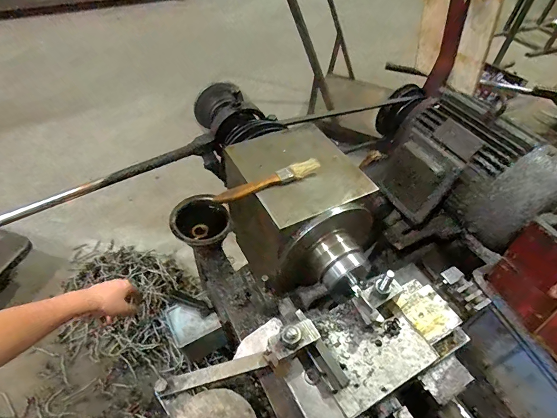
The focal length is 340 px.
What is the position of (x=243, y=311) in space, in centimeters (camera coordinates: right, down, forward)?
(-6.9, 20.0, 66.6)

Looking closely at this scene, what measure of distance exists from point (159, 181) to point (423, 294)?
5.510 ft

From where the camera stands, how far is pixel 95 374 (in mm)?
1222

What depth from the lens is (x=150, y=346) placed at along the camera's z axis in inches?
49.29

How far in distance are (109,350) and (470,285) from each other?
125.8 cm

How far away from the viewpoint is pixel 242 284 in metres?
0.692

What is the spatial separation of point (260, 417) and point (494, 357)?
42.3 centimetres

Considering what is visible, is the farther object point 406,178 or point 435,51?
point 435,51

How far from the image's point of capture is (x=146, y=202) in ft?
6.447

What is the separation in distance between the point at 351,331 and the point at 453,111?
17.70 inches

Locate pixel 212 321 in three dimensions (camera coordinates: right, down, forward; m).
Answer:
(-0.131, 0.225, 0.680)

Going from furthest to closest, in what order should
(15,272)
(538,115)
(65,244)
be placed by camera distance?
(65,244)
(15,272)
(538,115)

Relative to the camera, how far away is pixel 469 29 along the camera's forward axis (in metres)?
0.746

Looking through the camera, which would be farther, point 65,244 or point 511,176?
point 65,244

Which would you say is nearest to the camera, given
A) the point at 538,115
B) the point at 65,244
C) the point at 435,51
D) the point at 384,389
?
the point at 384,389

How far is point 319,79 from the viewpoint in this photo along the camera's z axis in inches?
73.93

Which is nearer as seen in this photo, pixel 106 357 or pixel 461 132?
pixel 461 132

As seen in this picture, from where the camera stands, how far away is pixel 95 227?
5.770ft

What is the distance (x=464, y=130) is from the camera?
0.599 metres

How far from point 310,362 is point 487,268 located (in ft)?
1.187

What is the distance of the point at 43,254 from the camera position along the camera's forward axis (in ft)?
5.222

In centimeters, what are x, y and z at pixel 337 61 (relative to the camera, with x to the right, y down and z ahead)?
(44.4, -110.4, 254.5)

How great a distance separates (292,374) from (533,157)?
49.7cm
